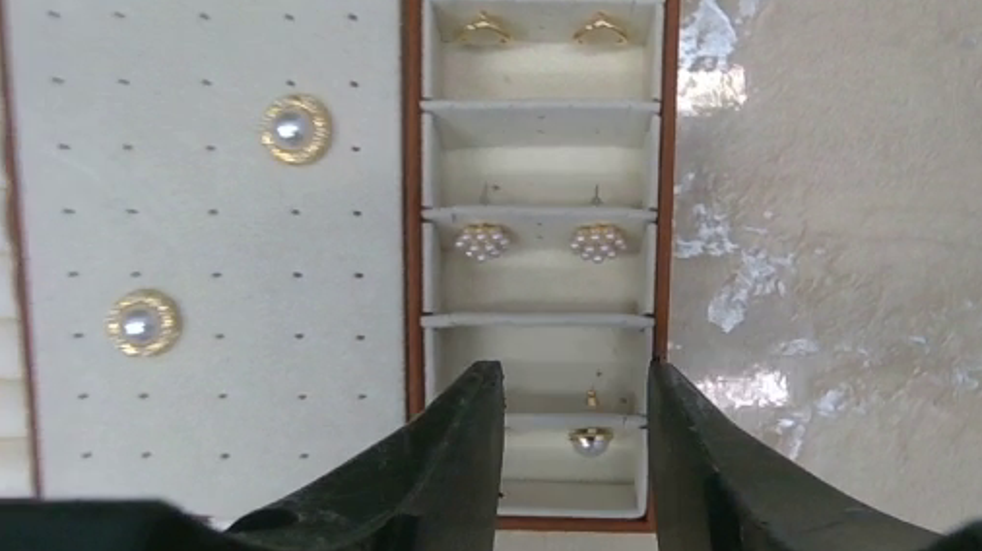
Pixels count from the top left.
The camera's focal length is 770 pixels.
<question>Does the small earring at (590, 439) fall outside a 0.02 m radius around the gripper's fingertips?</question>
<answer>yes</answer>
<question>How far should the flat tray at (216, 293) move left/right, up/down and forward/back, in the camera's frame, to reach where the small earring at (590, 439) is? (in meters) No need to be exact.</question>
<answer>right by 0.09 m, down by 0.04 m, forward by 0.02 m</answer>
